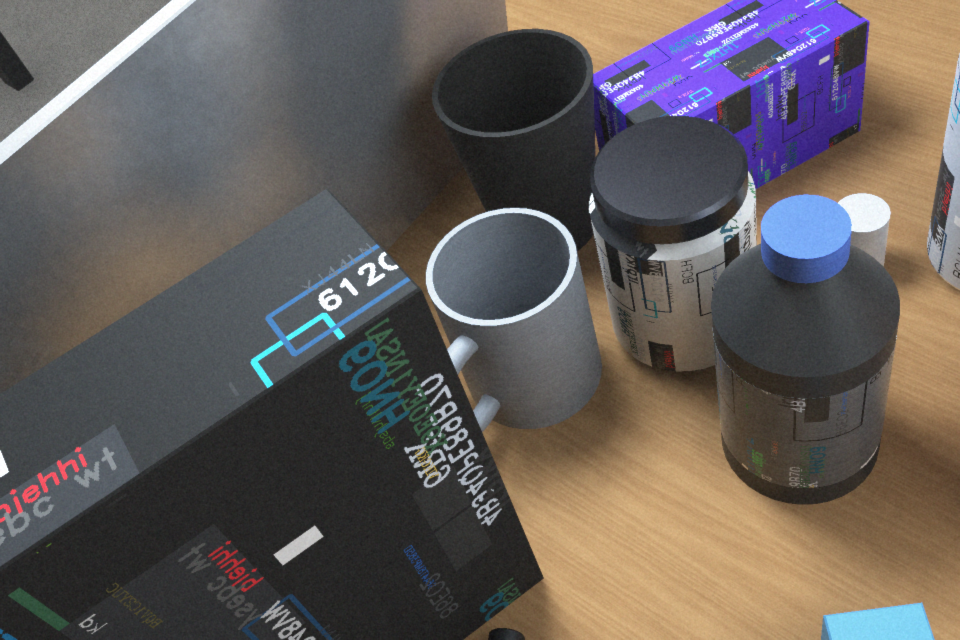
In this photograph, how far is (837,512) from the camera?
16.97 inches

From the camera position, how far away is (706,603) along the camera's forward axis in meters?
0.420

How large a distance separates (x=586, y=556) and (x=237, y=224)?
0.217 m

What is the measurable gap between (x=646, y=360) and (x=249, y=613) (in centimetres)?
23.4

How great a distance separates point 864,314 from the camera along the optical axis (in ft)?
1.178

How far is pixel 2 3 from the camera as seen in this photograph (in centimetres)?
276.5

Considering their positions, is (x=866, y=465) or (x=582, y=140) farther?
(x=582, y=140)

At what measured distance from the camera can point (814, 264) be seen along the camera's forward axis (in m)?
0.343

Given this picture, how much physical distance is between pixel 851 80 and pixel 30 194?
15.81 inches

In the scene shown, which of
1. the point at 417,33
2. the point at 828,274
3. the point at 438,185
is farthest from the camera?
the point at 438,185

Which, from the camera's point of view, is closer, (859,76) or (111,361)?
(111,361)

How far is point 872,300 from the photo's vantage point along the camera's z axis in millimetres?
362

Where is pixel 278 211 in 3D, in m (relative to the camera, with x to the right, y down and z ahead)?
(-0.097, -0.052, 0.485)

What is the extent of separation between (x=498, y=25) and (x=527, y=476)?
26.0 centimetres

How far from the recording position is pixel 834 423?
0.386 m

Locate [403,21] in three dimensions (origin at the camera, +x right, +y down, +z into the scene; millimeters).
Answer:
(-38, -147, 498)

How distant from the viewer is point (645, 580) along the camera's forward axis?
1.417 ft
